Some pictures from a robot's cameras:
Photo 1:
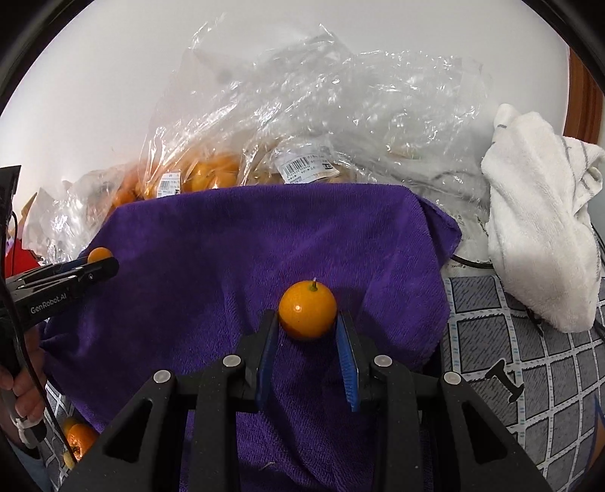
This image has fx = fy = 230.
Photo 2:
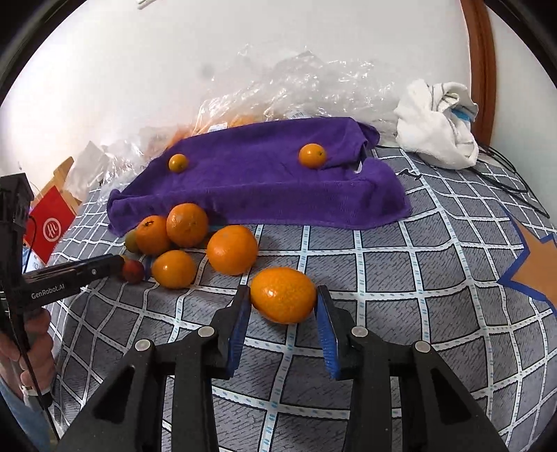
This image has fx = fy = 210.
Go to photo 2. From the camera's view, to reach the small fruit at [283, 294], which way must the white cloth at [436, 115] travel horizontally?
left
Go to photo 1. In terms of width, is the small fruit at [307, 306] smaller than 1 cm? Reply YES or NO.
NO
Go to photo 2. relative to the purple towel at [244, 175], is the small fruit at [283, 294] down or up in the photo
down
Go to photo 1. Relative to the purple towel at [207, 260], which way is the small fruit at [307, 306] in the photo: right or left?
right
